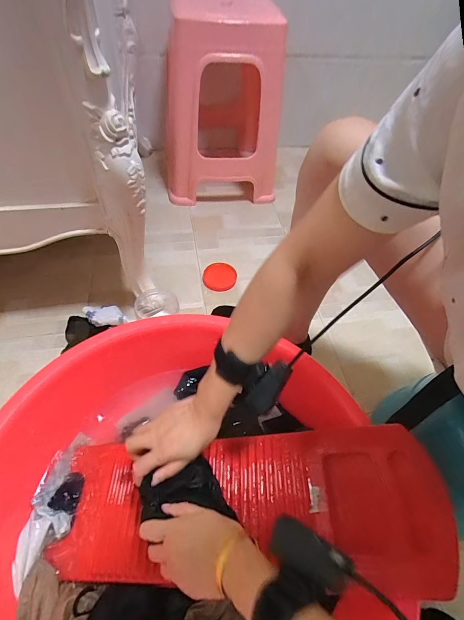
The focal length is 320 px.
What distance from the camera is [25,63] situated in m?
0.382

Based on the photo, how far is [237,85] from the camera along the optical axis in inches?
40.55

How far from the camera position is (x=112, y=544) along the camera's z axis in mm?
458

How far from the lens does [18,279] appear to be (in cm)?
86.0

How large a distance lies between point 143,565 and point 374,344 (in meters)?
0.672

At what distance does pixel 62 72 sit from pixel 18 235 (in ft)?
1.065

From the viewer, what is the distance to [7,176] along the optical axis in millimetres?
695

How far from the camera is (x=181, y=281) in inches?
35.49

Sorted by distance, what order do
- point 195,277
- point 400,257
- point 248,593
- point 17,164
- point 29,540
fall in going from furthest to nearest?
point 195,277
point 17,164
point 29,540
point 400,257
point 248,593

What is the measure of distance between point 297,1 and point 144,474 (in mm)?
1347

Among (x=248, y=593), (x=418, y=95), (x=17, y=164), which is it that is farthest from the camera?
(x=17, y=164)

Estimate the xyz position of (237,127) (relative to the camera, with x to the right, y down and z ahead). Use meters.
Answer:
(0.020, -0.708, 1.238)

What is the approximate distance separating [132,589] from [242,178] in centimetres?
107.2

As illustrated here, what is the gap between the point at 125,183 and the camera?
0.542 metres

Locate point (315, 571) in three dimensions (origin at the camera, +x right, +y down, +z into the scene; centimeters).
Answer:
(7.1, 22.3, 27.1)

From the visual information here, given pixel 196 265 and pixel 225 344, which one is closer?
pixel 225 344

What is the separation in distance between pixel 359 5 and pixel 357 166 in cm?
131.6

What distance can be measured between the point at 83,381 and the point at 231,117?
41.60 inches

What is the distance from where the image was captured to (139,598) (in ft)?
1.388

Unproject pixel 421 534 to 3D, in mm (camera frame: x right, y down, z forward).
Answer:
(224, 264, 375)

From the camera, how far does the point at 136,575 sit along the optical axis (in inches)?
17.01

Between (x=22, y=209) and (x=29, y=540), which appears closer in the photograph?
(x=29, y=540)

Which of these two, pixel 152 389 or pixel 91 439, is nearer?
pixel 91 439
